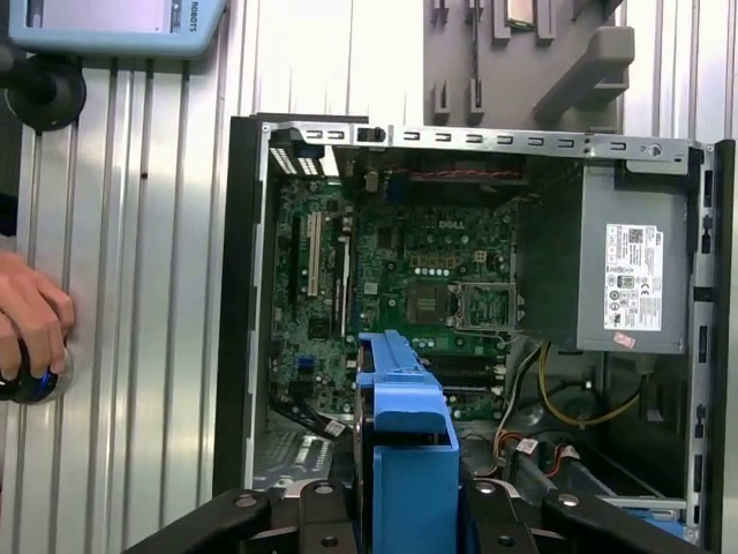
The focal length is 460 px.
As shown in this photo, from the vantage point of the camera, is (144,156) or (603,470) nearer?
(603,470)

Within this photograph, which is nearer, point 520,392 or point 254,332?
point 254,332

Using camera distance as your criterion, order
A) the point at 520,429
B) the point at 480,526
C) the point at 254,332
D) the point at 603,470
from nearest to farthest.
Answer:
the point at 480,526
the point at 254,332
the point at 603,470
the point at 520,429

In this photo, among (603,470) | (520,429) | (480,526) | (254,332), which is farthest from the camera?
(520,429)

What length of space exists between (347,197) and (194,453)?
1.046 feet

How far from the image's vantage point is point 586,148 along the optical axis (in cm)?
32.3

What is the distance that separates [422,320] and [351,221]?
13.4 cm

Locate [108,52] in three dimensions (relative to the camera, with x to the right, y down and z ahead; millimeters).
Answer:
(-274, -245, 479)

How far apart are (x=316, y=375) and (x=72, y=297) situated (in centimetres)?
28.3

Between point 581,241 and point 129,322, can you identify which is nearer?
point 581,241

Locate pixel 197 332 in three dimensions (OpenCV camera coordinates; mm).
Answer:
(-184, 53, 494)

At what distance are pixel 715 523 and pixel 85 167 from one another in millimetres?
654

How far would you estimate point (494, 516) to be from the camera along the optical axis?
10.0 cm

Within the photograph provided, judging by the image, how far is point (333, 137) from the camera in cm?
32.2

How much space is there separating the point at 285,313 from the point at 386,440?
370 millimetres

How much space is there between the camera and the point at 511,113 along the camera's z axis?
1.603ft

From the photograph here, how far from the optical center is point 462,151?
0.324 m

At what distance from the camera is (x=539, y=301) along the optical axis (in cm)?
41.2

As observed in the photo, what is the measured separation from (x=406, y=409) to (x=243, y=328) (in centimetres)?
22.6

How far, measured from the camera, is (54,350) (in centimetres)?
45.9

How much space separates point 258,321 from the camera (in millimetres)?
328

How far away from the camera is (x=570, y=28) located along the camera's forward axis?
19.28 inches

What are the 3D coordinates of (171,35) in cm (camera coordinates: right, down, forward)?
(-20.2, -25.6, 46.5)
